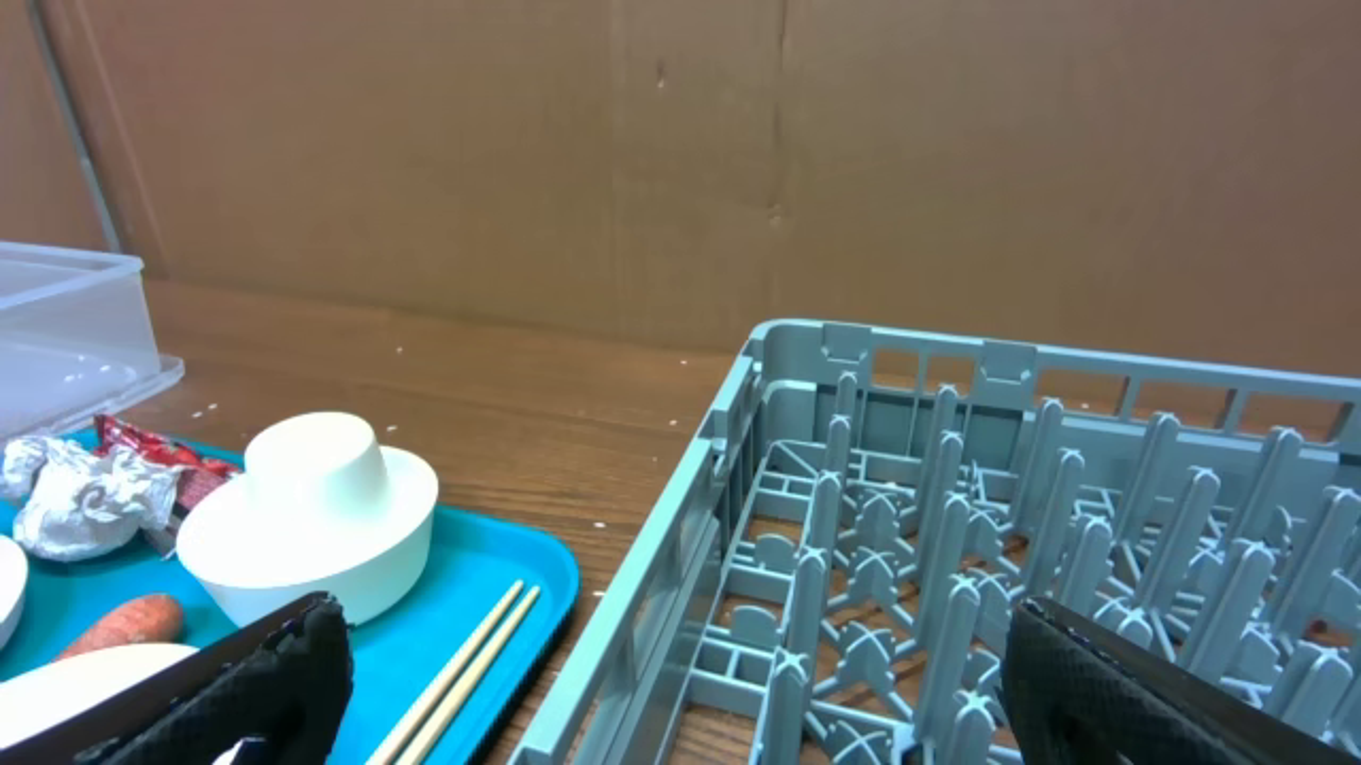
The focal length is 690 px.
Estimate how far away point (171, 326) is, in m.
0.71
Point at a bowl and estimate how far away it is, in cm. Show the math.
Location: (313, 523)
Edge pixels: (245, 470), (398, 600)
Size in pixels = √((398 - 245)² + (600 - 470)²) = 201 px
Physical size ≈ 9.5 cm
Depth = focal length × physical size / size in pixels = 690 × 9.5 / 201 = 32.6 cm
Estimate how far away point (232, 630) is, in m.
0.34
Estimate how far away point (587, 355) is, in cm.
64.6
